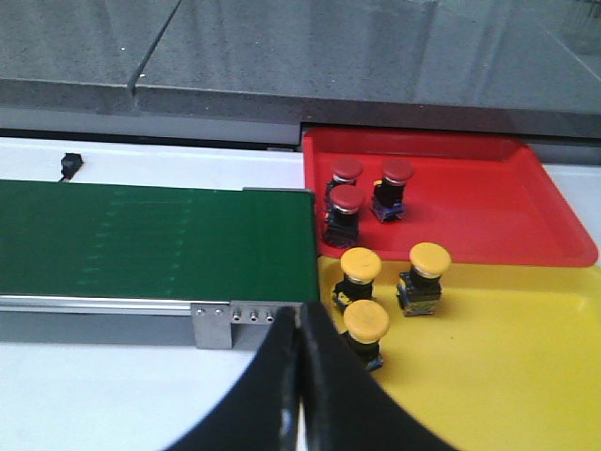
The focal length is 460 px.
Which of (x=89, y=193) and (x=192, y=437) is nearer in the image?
(x=192, y=437)

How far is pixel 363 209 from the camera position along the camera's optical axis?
1.930 feet

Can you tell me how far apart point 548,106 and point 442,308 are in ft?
1.116

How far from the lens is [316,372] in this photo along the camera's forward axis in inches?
3.30

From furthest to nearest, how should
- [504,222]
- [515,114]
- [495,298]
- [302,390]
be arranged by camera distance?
[515,114] > [504,222] > [495,298] > [302,390]

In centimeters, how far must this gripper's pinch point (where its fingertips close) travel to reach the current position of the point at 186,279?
30.8

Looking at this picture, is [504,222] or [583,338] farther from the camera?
[504,222]

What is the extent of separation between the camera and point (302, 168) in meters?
0.648

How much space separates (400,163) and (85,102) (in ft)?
1.359

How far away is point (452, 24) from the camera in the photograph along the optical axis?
0.842 meters

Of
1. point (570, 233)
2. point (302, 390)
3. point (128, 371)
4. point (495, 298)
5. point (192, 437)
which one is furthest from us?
point (570, 233)

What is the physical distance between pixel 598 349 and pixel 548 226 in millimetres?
166

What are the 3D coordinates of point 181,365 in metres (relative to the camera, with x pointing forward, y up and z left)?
(0.422, -0.137, 0.105)

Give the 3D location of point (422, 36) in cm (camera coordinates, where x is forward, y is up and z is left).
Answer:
(79.3, 30.4, -21.2)

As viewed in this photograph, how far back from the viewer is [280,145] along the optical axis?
2.228 ft

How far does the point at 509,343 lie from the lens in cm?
45.6

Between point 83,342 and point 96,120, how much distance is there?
1.115 ft

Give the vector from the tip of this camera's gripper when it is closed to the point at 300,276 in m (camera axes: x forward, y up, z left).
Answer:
(0.301, -0.024, 0.000)

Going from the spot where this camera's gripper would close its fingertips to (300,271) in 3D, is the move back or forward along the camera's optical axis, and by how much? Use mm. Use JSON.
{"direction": "forward", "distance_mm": 306}

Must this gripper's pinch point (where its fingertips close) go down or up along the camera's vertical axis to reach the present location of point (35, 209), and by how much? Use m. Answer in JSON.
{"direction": "up", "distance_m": 0.037}

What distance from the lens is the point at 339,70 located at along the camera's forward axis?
671mm

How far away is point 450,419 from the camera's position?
0.396m

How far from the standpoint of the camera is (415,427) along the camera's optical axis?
65mm

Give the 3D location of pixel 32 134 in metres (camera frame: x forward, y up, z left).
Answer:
(0.664, 0.114, 0.377)

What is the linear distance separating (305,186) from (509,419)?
0.323 meters

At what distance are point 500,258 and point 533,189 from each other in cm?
17.2

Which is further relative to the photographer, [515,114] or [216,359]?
[515,114]
